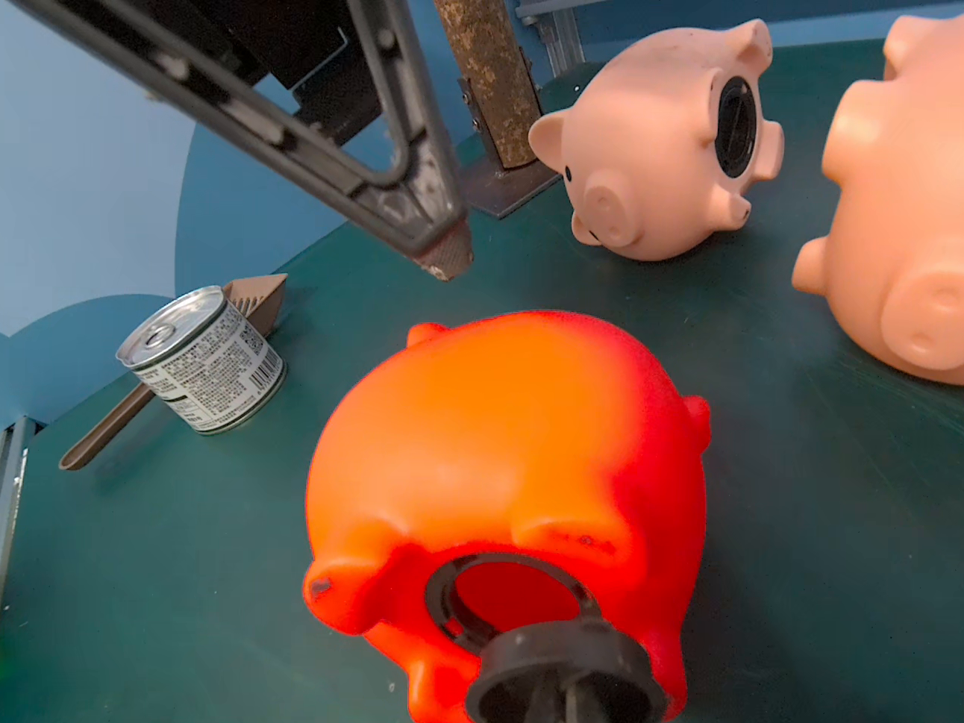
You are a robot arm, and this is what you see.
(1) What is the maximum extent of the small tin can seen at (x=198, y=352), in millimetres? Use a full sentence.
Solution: The maximum extent of the small tin can seen at (x=198, y=352) is roughly 101 mm.
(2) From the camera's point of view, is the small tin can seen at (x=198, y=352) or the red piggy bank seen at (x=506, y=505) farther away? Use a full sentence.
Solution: Seen from the camera, of the red piggy bank seen at (x=506, y=505) and the small tin can seen at (x=198, y=352) the further one is the small tin can.
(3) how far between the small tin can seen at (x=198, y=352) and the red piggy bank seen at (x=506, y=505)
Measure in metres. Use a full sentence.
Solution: The estimated distance from the red piggy bank seen at (x=506, y=505) to the small tin can seen at (x=198, y=352) is 0.322 m.
